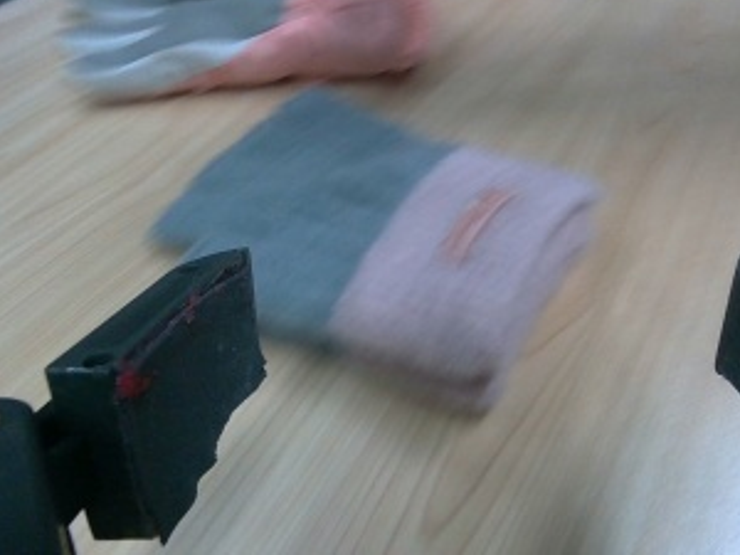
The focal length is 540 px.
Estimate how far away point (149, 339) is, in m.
0.067
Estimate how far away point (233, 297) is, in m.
0.087
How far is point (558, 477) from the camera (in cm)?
14.5
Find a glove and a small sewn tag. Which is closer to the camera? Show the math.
Glove: pixel (198, 28), depth ~ 27.1 cm
Small sewn tag: pixel (494, 198), depth ~ 16.8 cm
Comparison: 16.8 < 27.1
Answer: small sewn tag
